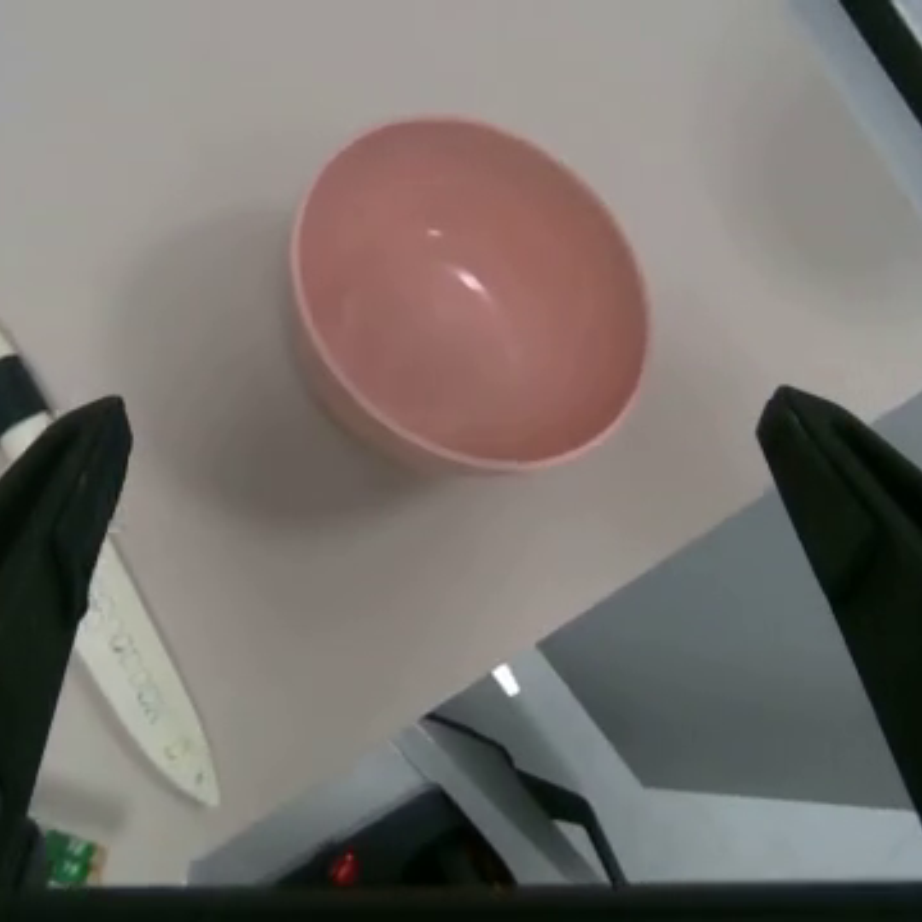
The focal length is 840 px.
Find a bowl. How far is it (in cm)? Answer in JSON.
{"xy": [464, 270], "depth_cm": 38.1}
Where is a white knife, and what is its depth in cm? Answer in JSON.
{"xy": [119, 641], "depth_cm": 29.8}
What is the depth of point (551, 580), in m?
0.371
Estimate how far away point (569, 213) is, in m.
0.349
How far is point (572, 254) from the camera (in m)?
0.354
